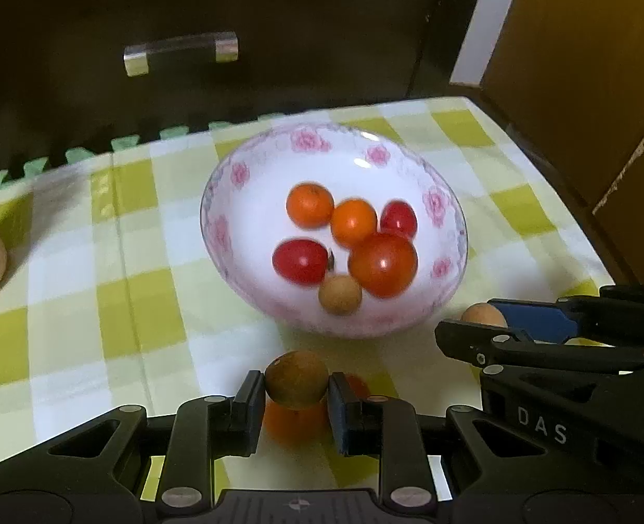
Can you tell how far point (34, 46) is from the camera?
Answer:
20.2 centimeters.
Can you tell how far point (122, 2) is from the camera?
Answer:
21.1 centimeters.
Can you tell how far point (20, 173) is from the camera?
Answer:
27.3 centimeters.
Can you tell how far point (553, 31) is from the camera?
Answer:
60.3 centimeters.
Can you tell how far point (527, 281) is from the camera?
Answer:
28.4 centimeters.
